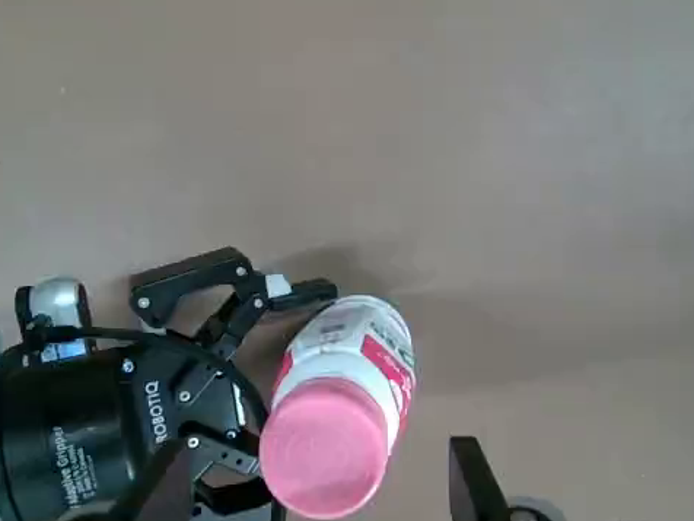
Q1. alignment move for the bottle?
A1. Right: 0.5 cm, then up: 0.9 cm

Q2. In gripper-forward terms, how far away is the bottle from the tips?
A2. Approximately 2.6 cm

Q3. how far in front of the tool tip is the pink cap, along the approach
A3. Approximately 1.2 cm

